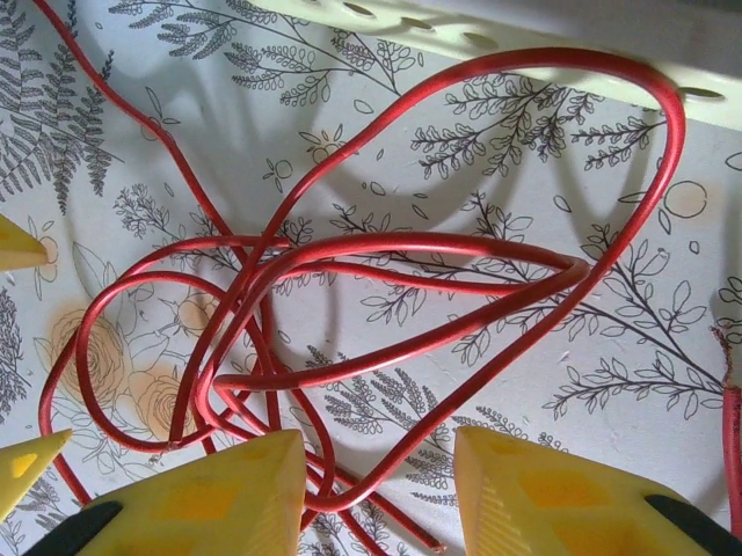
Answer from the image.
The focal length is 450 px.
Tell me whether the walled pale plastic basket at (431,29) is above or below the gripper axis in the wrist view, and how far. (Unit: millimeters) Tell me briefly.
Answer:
Looks like 80 mm up.
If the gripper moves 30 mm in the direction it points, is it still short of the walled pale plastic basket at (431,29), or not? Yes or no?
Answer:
Yes
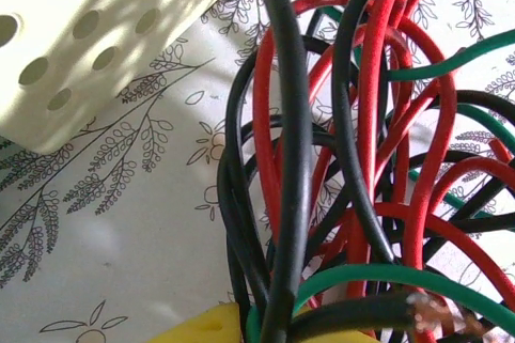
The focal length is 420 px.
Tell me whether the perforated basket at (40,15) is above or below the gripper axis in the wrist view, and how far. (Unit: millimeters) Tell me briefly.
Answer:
Looks like 65 mm up.
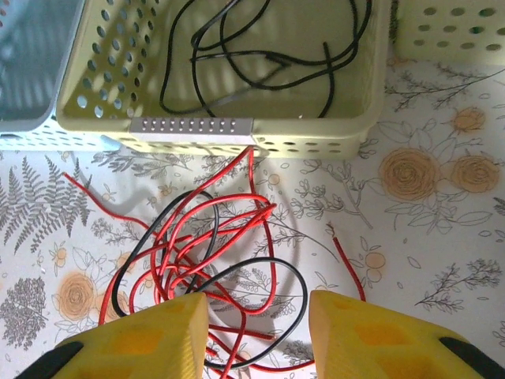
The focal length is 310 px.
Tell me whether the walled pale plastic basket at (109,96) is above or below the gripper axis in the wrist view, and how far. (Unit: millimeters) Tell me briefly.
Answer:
Looks like 35 mm up.
